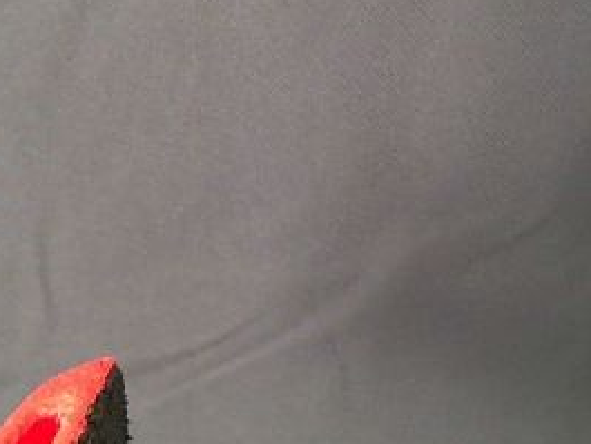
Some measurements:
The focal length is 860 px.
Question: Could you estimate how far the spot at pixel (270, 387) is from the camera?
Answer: 9.0 in.

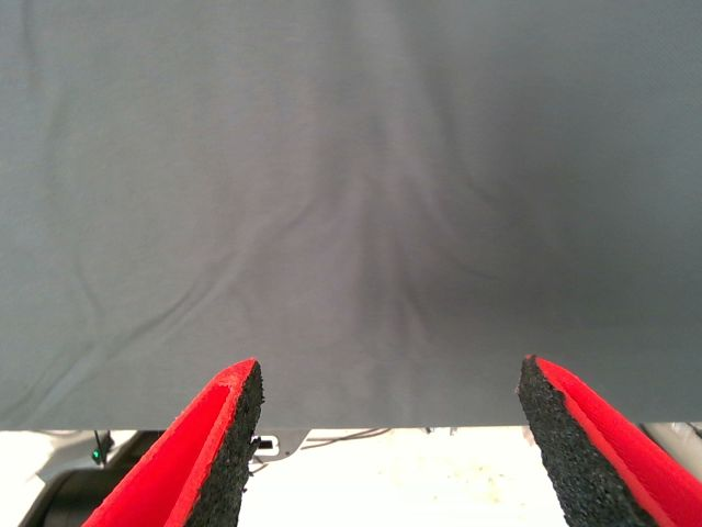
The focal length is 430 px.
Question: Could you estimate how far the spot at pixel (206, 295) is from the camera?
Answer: 8.5 in.

